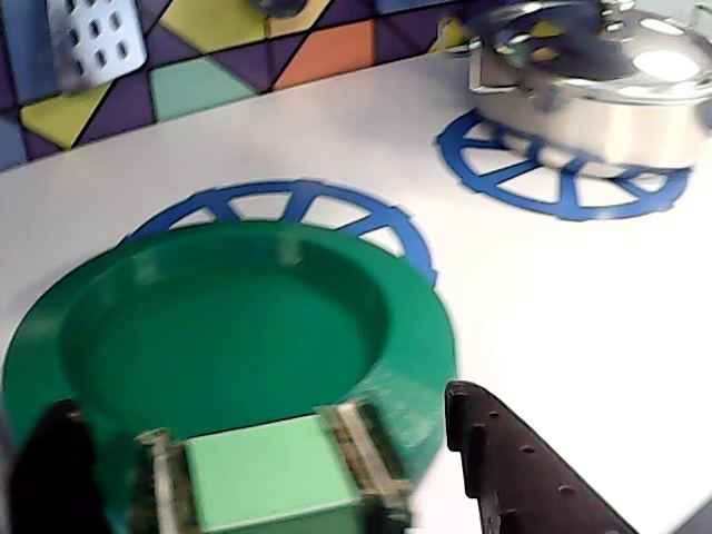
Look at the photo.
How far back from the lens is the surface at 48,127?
322 millimeters
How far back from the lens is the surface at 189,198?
284 millimeters
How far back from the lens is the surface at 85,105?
326 millimeters
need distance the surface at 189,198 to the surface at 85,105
87 millimeters
